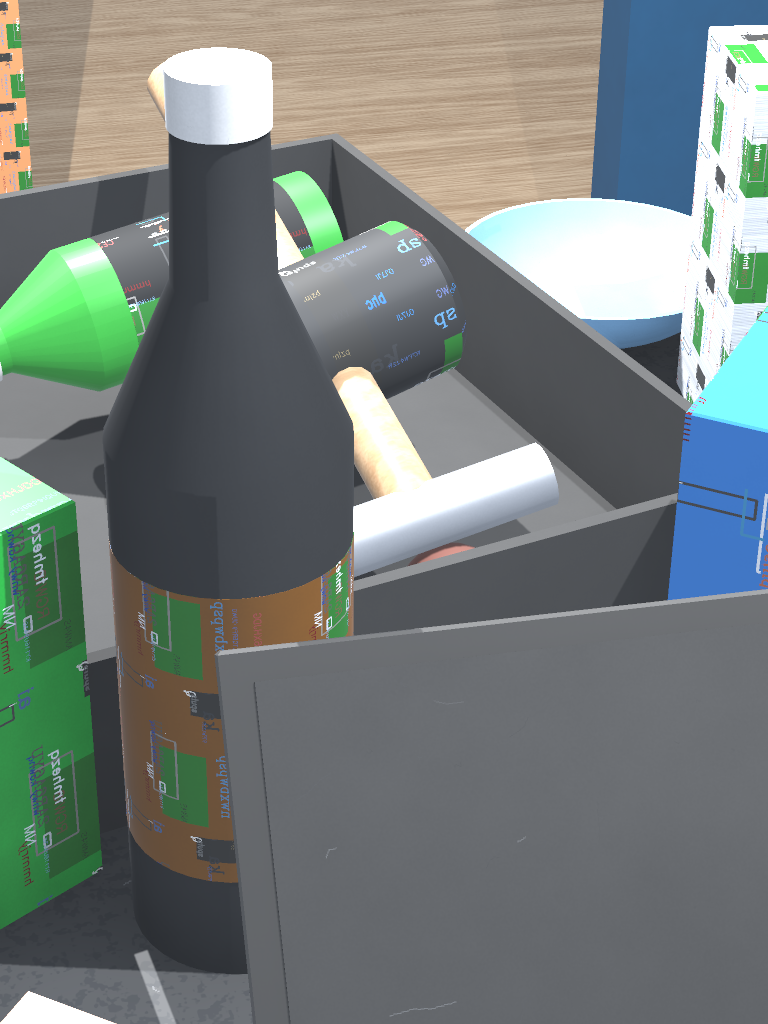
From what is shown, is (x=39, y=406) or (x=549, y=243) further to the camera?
(x=549, y=243)

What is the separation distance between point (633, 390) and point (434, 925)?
1.323ft

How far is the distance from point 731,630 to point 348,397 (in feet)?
1.071

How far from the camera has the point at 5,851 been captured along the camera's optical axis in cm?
72.5

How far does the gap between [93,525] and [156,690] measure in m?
0.296

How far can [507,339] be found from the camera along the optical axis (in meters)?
1.029

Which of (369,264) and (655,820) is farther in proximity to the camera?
(369,264)

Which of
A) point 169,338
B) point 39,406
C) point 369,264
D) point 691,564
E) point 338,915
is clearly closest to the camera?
point 338,915

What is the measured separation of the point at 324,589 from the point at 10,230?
0.494 m

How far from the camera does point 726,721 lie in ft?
1.956

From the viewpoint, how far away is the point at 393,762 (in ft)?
1.899

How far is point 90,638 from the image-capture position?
34.74 inches

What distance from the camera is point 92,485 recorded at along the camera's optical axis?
3.234ft

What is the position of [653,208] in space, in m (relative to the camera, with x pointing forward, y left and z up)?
(1.177, -0.146, 0.165)

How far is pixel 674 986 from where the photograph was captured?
0.590 m

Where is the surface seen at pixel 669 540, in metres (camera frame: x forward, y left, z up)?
(0.847, -0.111, -0.011)

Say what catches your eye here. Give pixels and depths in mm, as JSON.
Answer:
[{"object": "bottle", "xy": [216, 500], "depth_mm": 626}]

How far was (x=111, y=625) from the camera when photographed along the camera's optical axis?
35.06 inches
